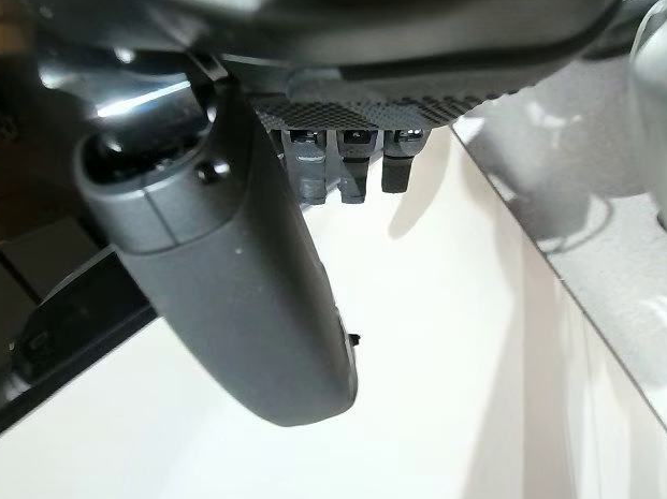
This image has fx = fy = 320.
Q1. Could you estimate how far the surface at <508, 174> is from the camera? [centimetres] Just the number.
A1. 62.7

Q2. How far is the surface at <596, 322> from me, looking through this camera? [centimetres] Just the number.
A2. 60.1

Q3. Need the closer of the surface at <513, 169> and the surface at <51, 364> to the camera.
A3. surface at <51, 364>

Q4. Along the viewing direction, how far away is the surface at <570, 89>? [centimetres] Just the number.
A4. 54.4

Q5. what is distance of the surface at <521, 201> to the camera
[centimetres] Just the number.
A5. 63.0

Q6. distance camera the surface at <542, 138>
[centimetres] Just the number.
A6. 58.3

Q7. Judging from the image, how far is the surface at <596, 322> from the surface at <508, 174>? [centimetres] Just the number.
A7. 31.9

Q8. I'm wondering how far the surface at <51, 364> is from the surface at <570, 89>. [centimetres] Just the number.
A8. 72.4

